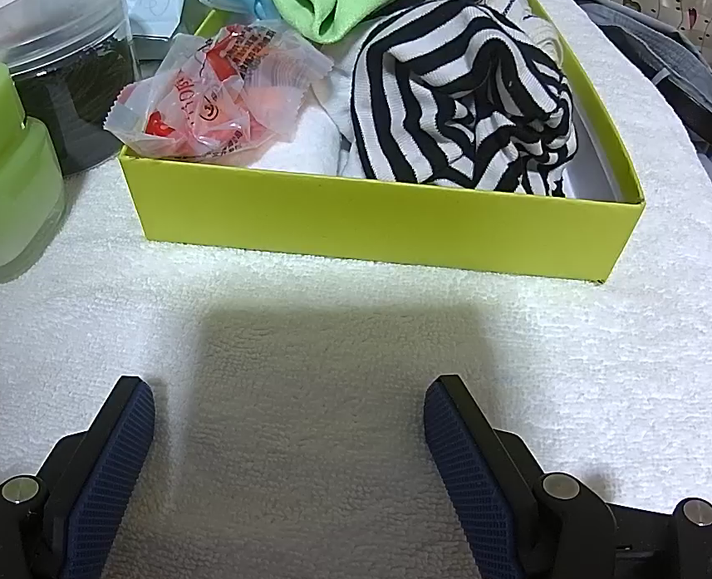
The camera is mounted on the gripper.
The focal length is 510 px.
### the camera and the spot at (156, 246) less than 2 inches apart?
no

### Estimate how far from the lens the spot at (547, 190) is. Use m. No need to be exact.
0.16 meters from the camera.

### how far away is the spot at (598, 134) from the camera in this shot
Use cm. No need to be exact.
It's roughly 16 centimeters from the lens.

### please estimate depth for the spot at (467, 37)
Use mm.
130 millimeters from the camera.

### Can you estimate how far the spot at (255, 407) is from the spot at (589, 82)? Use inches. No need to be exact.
Best guess: 6 inches.

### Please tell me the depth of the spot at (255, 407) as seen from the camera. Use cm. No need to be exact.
That's 12 centimeters.

